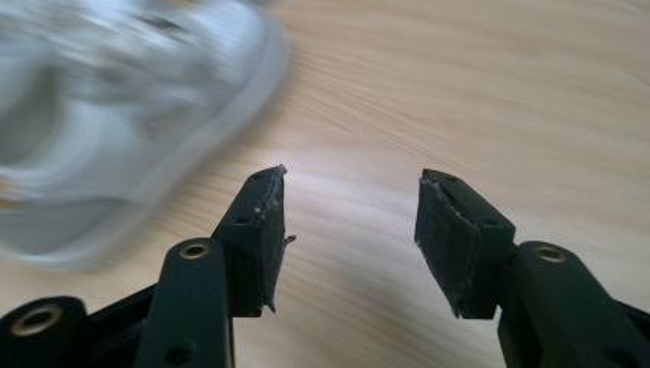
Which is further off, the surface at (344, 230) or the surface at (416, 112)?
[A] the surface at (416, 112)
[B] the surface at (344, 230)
A
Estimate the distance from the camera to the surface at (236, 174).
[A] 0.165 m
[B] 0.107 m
A
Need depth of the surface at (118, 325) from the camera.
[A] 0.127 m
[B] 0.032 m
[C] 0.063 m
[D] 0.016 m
C
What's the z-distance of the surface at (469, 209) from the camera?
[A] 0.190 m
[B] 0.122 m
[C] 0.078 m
C
